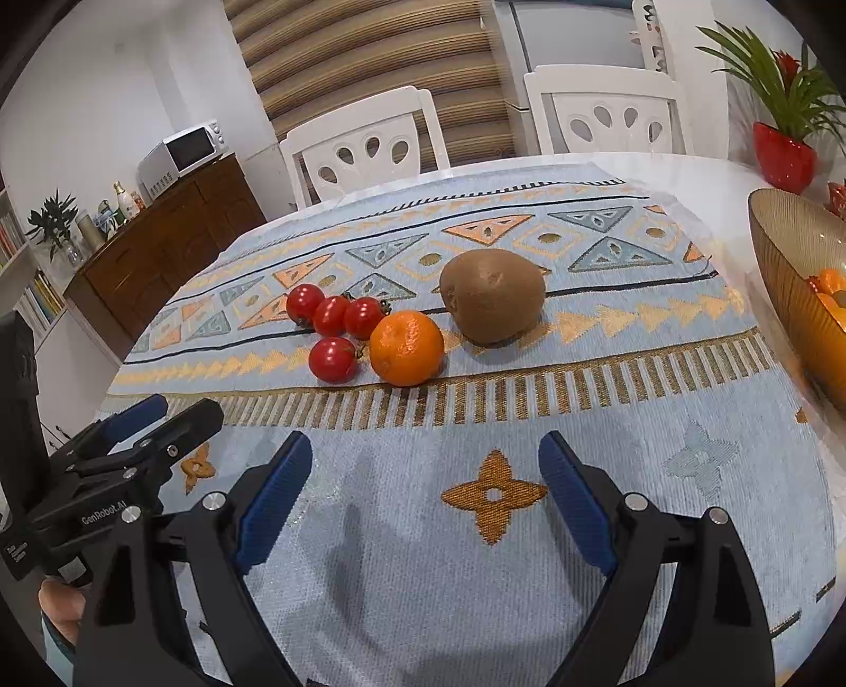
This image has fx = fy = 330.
<question>To move the microwave at pixel column 195, row 146 away from the middle of the image, do I slide it left or right?</question>
<answer>left</answer>
<question>If the kiwi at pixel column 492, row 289 tows the red cherry tomato at pixel column 333, row 363 behind it, which way is the pair heading in the image, right or left?</question>
<answer>right</answer>
<question>If a visual-servo error is the red cherry tomato at pixel column 333, row 363's pixel position minus the kiwi's, does the x part of that error point right or left?</question>
<answer>left</answer>
<question>If the kiwi and the red cherry tomato at pixel column 333, row 363 were each laid flat in a case, which would need the shorter case, the kiwi or the red cherry tomato at pixel column 333, row 363?</question>
<answer>the red cherry tomato</answer>
<question>If the red cherry tomato at pixel column 333, row 363 were laid flat and centered on top of the kiwi, would it overhang the edges?</question>
<answer>no</answer>
